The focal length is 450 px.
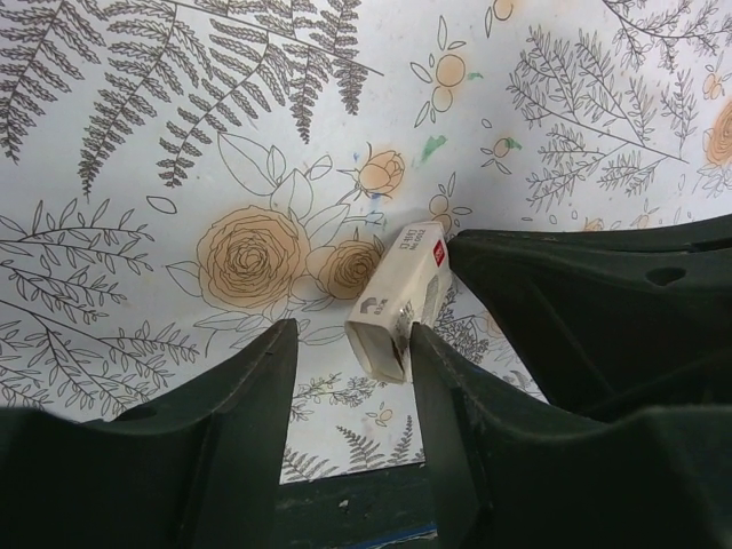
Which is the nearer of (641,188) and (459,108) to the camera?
(459,108)

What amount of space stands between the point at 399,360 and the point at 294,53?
0.103 m

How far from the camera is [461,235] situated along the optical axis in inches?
7.22

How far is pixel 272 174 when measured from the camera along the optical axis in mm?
148

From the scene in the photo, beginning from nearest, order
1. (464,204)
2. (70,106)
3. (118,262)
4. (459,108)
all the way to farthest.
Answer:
1. (70,106)
2. (118,262)
3. (459,108)
4. (464,204)

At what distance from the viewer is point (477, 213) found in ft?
0.648

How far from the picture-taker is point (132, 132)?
12.5 cm

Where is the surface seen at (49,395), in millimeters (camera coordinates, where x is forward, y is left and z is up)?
(146, 101, -38)

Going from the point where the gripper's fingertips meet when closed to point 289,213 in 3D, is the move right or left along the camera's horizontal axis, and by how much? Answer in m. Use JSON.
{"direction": "left", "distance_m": 0.022}

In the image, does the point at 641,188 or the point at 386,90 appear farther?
the point at 641,188

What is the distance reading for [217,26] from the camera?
0.123 m

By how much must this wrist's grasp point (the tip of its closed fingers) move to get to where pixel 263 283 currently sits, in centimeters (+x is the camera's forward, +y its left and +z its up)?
(1.5, 3.3, 1.6)

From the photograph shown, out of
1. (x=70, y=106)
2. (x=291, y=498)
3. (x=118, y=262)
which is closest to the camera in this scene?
(x=70, y=106)

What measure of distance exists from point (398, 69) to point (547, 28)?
0.224 feet

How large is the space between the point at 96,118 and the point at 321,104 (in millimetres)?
66

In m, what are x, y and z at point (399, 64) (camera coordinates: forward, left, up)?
(0.152, -0.015, 0.073)

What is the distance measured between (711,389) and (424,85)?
0.129 m

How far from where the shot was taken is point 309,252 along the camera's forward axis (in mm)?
167

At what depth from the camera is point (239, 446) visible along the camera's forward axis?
0.077 metres

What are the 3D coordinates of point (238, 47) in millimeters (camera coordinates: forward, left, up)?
(128, 34, 66)

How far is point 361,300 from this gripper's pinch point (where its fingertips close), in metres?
0.012

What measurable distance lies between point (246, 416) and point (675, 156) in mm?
274

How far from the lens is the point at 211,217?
0.477 feet

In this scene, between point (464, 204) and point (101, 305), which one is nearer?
point (101, 305)

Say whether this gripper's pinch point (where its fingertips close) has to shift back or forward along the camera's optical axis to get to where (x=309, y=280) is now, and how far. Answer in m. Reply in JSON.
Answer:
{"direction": "forward", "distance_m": 0.024}

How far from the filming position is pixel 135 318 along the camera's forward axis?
14.8cm

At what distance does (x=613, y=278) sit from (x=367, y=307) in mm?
75
